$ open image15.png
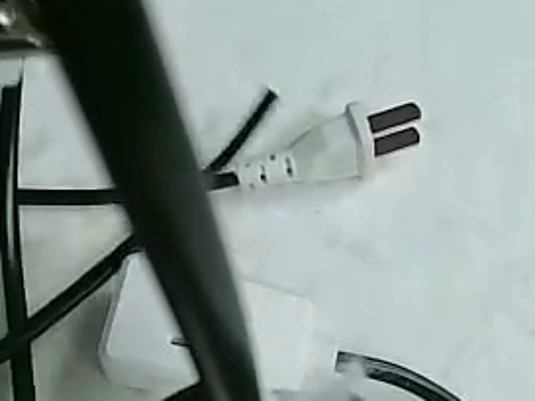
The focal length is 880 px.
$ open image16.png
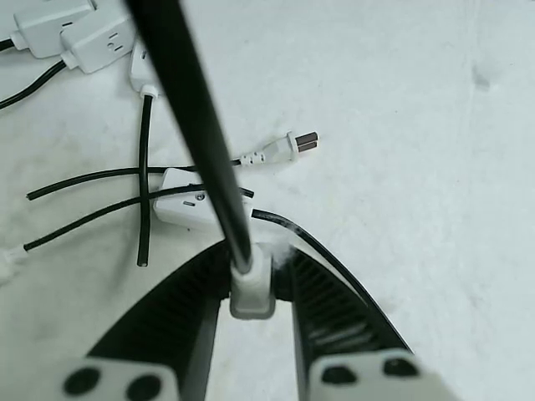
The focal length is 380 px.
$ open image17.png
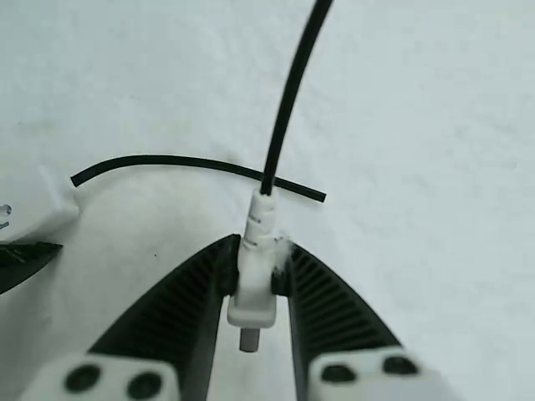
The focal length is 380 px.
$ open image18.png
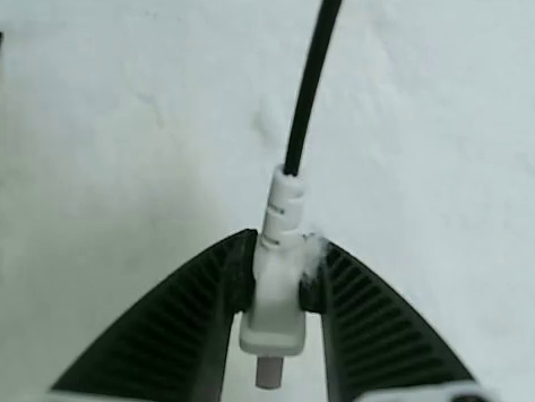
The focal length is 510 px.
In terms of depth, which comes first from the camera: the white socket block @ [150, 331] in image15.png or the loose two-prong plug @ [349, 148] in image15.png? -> the white socket block
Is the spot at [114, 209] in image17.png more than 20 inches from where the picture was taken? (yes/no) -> no
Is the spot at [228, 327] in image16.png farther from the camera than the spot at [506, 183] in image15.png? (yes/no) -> no
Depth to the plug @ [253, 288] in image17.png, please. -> about 5 inches
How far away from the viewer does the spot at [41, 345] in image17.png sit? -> about 8 inches
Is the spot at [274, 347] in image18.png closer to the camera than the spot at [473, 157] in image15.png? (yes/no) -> yes
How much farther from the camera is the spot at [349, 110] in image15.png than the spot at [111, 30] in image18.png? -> 2 inches
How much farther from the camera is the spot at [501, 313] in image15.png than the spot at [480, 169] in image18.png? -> 2 inches
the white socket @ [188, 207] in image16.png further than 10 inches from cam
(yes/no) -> no
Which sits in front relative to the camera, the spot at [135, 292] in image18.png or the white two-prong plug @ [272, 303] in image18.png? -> the white two-prong plug @ [272, 303] in image18.png
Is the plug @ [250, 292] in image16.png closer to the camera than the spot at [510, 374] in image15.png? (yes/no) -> yes
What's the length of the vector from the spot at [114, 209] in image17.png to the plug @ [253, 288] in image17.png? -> about 4 inches
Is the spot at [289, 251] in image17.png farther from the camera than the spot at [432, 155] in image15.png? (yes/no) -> no
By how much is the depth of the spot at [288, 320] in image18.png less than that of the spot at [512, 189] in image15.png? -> 5 inches
